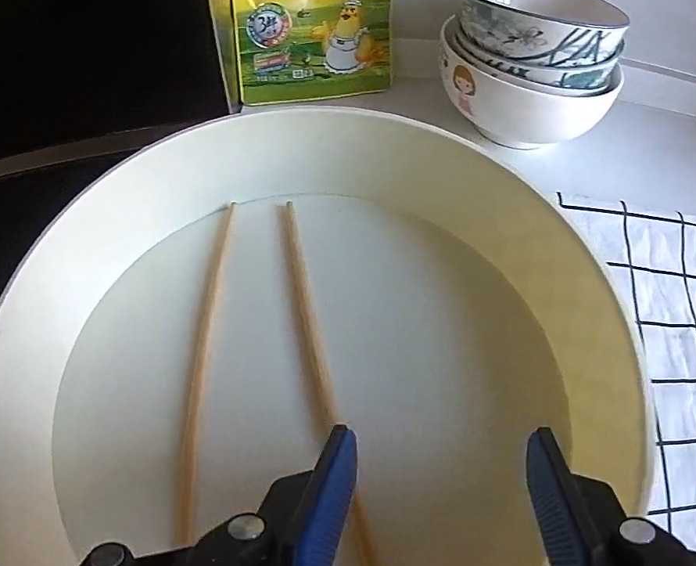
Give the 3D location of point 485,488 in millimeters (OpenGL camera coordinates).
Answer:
(57, -88, -187)

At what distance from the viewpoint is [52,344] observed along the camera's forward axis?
218 millimetres

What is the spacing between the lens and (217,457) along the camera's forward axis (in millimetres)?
200

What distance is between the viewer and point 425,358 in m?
0.22

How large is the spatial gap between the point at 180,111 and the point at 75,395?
8.88 inches

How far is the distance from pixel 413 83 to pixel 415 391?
282 millimetres

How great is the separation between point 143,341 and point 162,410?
0.131ft

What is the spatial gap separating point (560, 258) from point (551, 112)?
0.13 m

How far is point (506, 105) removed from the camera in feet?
0.92

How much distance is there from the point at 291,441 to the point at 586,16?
0.34 m

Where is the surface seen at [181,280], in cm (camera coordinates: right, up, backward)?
(-9.2, 0.2, -25.2)

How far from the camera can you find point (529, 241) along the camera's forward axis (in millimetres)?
220

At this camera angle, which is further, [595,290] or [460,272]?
[460,272]

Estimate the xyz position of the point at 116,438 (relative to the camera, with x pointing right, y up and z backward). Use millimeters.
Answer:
(-116, -71, -206)

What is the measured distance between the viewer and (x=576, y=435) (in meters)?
0.19

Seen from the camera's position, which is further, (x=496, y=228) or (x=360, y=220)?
(x=360, y=220)

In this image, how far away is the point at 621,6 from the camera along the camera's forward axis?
318 millimetres

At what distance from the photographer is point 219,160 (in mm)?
252

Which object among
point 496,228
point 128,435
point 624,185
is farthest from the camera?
point 624,185

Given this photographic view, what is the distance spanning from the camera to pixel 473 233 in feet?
0.82

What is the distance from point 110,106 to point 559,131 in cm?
33.9

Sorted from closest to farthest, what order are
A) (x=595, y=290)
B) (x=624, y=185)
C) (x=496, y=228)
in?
1. (x=595, y=290)
2. (x=496, y=228)
3. (x=624, y=185)

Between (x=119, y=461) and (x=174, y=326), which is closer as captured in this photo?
(x=119, y=461)
